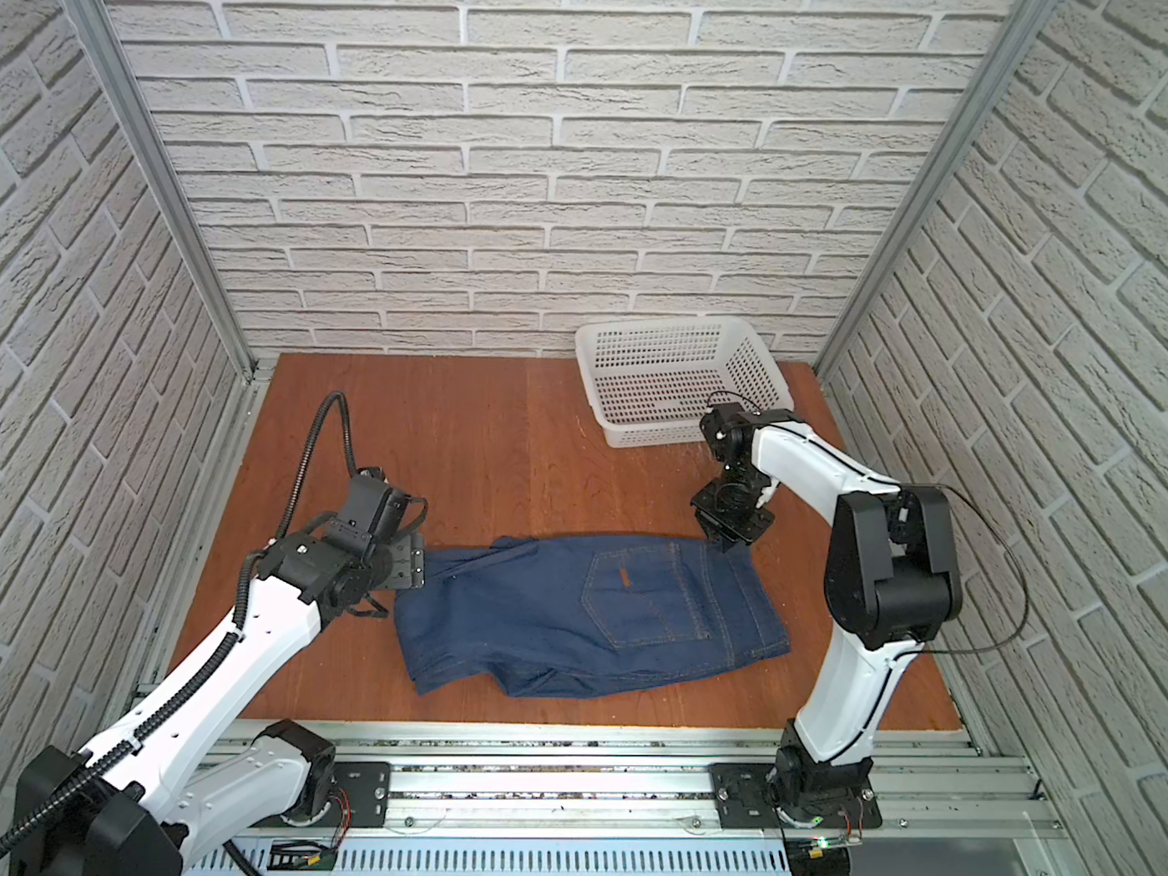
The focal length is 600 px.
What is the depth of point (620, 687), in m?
0.831
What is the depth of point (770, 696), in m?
0.845
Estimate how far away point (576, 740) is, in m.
0.825
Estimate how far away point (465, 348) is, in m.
1.257
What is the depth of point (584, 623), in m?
0.877
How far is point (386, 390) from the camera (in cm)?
121.1
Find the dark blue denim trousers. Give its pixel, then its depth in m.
(523, 618), 0.877 m
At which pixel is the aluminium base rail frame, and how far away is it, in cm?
(472, 799), 76.5 cm
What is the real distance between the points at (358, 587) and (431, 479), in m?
0.498
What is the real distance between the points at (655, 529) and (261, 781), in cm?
67.8
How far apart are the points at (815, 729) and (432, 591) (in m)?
0.492
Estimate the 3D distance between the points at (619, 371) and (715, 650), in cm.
58.5
